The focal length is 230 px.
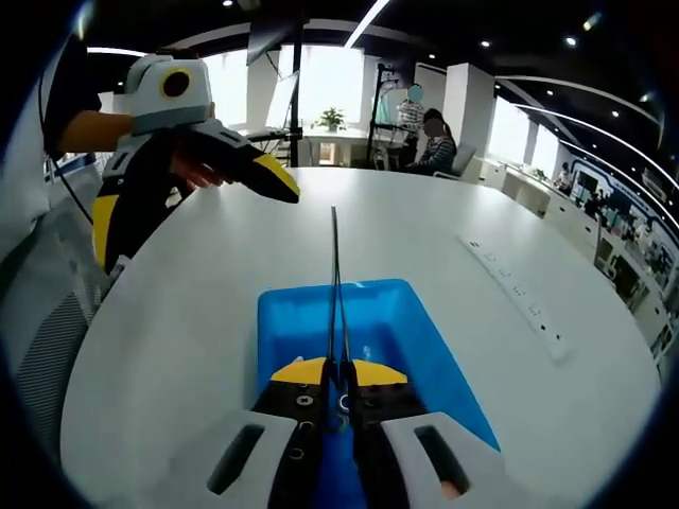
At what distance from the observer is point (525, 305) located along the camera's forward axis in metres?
0.236

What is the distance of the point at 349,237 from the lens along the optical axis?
1.120 feet

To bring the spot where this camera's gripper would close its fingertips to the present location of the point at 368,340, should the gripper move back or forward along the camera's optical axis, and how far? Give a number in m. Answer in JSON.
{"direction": "forward", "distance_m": 0.066}

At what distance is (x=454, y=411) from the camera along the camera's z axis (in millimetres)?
108

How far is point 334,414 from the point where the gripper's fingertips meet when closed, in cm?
5.0

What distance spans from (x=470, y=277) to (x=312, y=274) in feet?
0.723

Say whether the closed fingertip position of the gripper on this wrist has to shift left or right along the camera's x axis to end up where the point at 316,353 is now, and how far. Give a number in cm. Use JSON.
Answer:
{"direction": "left", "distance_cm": 2.5}

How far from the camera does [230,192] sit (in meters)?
0.479

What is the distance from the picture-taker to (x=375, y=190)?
54.4 cm

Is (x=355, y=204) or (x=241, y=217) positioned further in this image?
(x=355, y=204)

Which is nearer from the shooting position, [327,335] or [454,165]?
[327,335]

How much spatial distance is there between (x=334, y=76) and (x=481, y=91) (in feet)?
8.851

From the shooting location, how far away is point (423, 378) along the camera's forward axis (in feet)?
0.482

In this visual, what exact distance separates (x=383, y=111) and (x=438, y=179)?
1.217 metres

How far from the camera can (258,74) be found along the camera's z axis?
2.850 m

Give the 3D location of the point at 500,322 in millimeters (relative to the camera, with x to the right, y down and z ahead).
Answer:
(193, 77, 213)

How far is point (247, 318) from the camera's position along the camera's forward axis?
200 mm

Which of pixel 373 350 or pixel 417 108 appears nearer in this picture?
pixel 373 350

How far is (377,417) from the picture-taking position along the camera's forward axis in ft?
0.198

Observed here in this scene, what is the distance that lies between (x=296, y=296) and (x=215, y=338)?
0.311 ft

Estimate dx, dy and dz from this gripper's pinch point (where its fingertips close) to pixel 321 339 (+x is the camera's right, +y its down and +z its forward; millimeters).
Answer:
(-21, 9, 62)

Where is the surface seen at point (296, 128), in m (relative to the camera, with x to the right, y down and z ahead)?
(-0.188, -0.551, 0.818)

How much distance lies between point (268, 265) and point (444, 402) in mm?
239

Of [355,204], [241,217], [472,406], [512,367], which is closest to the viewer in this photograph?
[472,406]

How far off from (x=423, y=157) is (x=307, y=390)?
2.353m

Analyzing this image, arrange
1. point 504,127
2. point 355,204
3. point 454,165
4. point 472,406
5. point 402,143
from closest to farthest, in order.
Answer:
point 472,406 → point 355,204 → point 454,165 → point 402,143 → point 504,127

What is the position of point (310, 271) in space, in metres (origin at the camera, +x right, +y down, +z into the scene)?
(-0.037, 0.015, 0.267)
